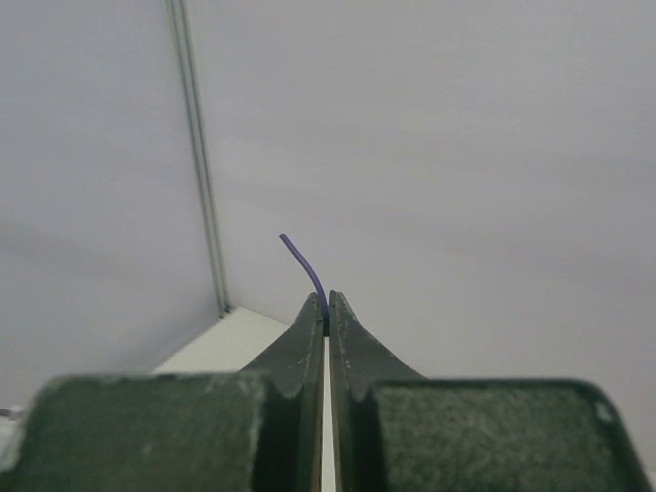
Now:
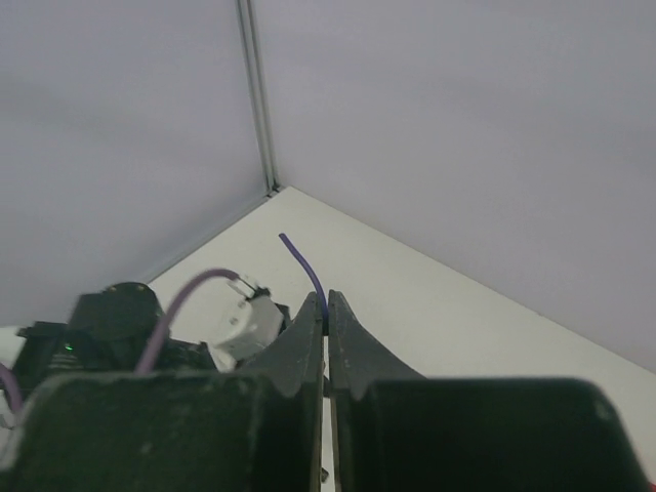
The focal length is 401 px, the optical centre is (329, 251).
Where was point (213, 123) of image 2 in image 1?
[172, 253]
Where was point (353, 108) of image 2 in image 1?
[293, 234]
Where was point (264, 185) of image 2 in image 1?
[217, 307]
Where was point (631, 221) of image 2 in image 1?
[519, 305]
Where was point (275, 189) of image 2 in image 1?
[227, 310]
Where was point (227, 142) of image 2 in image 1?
[183, 269]
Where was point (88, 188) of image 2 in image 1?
[51, 313]
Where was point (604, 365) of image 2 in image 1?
hidden
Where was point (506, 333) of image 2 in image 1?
hidden
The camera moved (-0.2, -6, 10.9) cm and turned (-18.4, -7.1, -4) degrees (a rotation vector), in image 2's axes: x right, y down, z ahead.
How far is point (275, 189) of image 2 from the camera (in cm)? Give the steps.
Match in image 1: (227, 310)
Lens distortion: small
With the camera's turn undone = (227, 310) rotated by (18.4, 7.1, 4) degrees = (279, 175)
Parallax in y = 175 - 189 = -14 px
Pixels from centre = 175 - 251 = -76 px
Depth = (focal length · move down - pixels from centre · move ahead) / parallax = (401 · (-6) - (-76) · 10.9) / (-14) = (-2406 - (-828.4)) / (-14) = -1577.6 / (-14) = 112.7 cm
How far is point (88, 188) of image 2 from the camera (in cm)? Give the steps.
Match in image 1: (51, 313)
Lens distortion: small
With the camera's turn undone = (51, 313) rotated by (18.4, 7.1, 4) degrees = (118, 166)
Parallax in x = 118 - 88 = 30 px
Pixels from centre = 118 - 329 = -211 px
Depth = (focal length · move right - pixels from centre · move ahead) / parallax = (401 · (-0.2) - (-211) · 10.9) / 30 = (-80.2 - (-2299.9)) / 30 = 2219.7 / 30 = 74.0 cm
